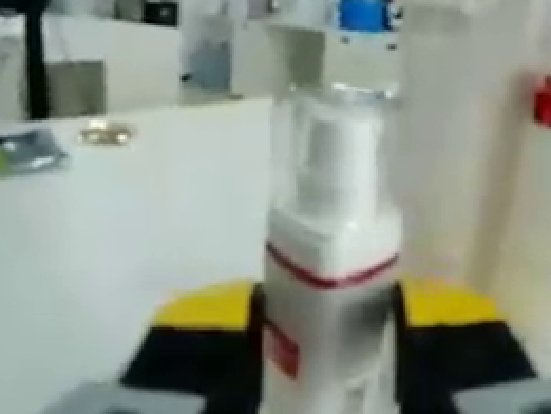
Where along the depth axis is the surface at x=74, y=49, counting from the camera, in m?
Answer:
Approximately 1.767 m
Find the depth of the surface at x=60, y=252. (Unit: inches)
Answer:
Approximately 9.5 in
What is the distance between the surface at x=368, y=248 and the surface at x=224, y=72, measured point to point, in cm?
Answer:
Approximately 420.6 cm
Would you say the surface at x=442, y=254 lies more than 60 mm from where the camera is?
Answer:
Yep
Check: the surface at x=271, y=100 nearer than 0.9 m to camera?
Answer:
Yep
